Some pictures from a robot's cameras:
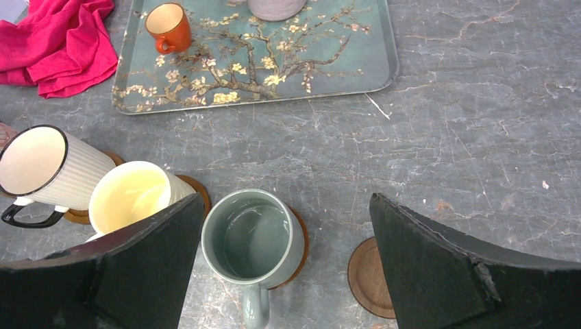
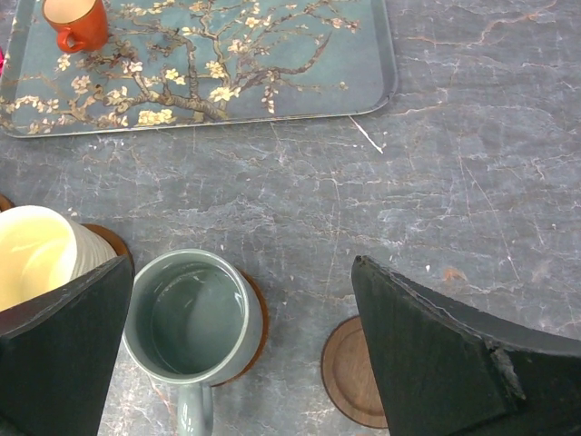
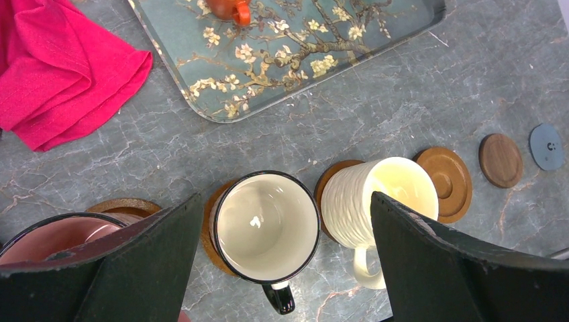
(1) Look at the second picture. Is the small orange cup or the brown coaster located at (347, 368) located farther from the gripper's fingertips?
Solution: small orange cup
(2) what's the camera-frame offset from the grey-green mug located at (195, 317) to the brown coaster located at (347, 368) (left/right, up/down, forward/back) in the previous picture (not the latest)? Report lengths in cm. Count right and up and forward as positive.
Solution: [13.1, -3.7, -2.4]
